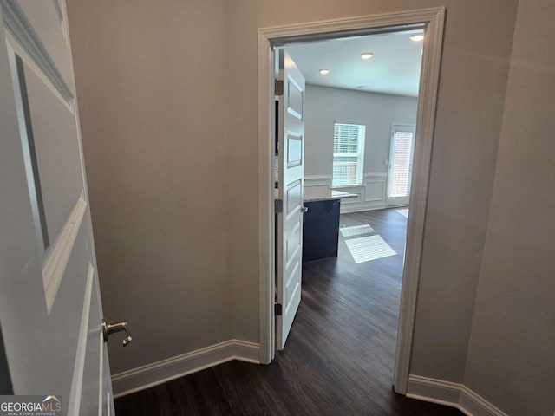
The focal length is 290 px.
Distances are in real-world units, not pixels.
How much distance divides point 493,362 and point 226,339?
158 centimetres

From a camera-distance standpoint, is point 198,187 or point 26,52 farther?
point 198,187

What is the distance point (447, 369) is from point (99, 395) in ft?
6.01

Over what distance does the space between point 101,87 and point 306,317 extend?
2.29 metres

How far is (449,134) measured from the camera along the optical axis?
4.88ft

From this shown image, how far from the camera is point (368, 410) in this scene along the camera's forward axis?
169 centimetres

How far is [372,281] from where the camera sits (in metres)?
3.38

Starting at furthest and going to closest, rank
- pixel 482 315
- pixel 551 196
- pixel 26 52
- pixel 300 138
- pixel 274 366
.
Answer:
pixel 300 138, pixel 274 366, pixel 482 315, pixel 551 196, pixel 26 52

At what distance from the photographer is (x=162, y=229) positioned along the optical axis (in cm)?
173

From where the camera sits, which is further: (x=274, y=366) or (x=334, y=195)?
(x=334, y=195)

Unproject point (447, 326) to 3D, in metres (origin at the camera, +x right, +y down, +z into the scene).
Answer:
(0.96, 0.67, 1.65)

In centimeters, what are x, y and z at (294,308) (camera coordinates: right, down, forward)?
(15, 88, 255)

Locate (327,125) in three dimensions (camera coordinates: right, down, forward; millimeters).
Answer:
(1061, -1762, 6238)

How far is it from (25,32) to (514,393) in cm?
216

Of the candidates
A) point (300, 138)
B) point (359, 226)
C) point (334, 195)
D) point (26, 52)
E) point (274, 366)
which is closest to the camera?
point (26, 52)

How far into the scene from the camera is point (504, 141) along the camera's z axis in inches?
54.9

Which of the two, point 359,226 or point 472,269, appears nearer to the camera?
point 472,269

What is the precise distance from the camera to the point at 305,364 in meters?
2.05

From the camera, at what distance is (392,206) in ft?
25.2

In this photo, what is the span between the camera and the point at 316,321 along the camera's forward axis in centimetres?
259

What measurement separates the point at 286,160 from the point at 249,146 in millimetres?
309

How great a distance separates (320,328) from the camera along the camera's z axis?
2475 mm

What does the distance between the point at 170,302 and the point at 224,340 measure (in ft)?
1.65
